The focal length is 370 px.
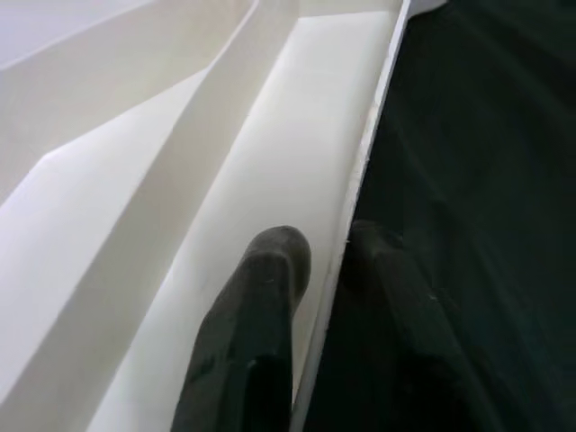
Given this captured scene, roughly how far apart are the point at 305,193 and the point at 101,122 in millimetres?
151

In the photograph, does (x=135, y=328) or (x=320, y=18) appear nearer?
(x=135, y=328)

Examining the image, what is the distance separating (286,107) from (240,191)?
5.5 centimetres

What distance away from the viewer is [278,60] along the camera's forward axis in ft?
0.698

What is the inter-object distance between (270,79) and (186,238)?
104 mm

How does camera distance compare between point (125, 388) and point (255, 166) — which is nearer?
point (125, 388)

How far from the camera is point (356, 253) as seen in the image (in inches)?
2.93

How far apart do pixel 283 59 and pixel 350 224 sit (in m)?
0.156

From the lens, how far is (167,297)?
0.452 ft

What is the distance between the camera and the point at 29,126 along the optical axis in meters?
0.206

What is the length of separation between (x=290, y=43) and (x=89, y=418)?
0.208m

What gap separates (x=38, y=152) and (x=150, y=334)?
15.6cm

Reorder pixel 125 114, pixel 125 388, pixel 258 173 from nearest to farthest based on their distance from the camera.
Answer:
pixel 125 388 < pixel 258 173 < pixel 125 114

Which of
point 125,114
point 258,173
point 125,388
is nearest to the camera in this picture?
point 125,388

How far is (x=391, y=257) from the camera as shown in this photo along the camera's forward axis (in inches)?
2.95

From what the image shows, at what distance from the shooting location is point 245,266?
78 mm

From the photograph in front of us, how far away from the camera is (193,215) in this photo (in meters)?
0.157

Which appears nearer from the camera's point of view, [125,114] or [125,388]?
[125,388]

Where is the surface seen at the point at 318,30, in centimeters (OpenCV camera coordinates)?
(1.7, -11.1, 22.1)

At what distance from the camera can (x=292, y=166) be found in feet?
0.528

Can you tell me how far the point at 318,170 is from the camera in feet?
0.507

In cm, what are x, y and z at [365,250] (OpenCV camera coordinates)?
(1.5, 0.7, 7.3)

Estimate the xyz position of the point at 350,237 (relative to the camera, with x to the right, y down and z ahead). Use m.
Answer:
(0.013, 0.005, 0.079)
